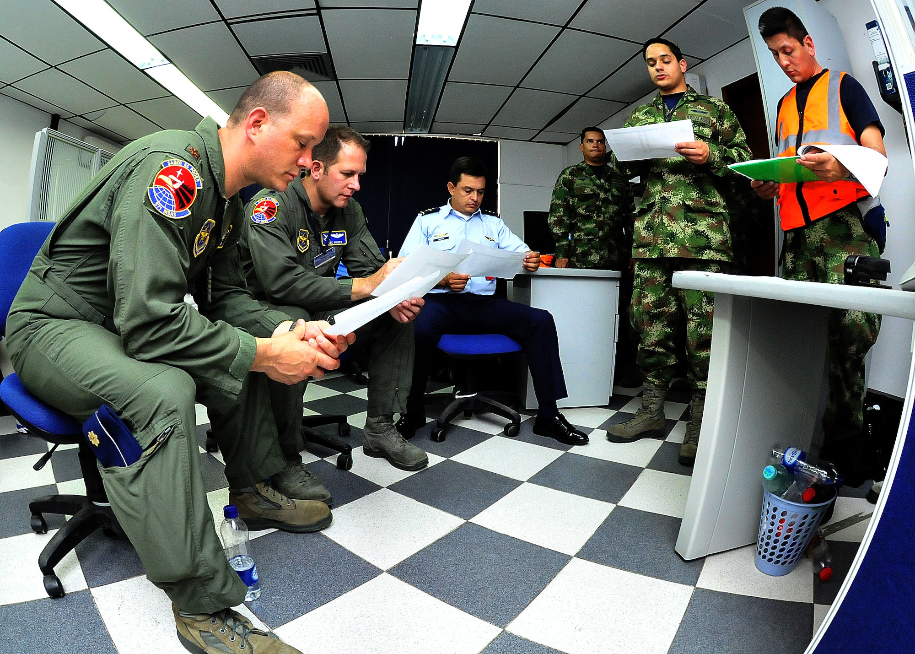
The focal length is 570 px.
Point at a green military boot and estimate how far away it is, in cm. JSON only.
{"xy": [225, 634], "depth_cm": 105.2}
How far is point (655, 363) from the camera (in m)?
2.279
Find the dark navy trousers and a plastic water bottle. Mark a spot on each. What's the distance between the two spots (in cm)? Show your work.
Dark navy trousers: pixel (488, 322), depth ≈ 243.4 cm
Plastic water bottle: pixel (239, 550), depth ≈ 137.0 cm
Gap in the image plane ≈ 86.8 cm
Depth gap = 243.4 - 137.0 = 106.4 cm
Straight-line distance = sqrt(gap in the image plane^2 + depth gap^2) = sqrt(86.8^2 + 106.4^2) = 137.3 cm
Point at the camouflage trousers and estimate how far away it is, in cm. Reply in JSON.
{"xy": [843, 325], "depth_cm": 189.8}
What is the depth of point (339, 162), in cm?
187.9
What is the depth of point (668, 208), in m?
2.163
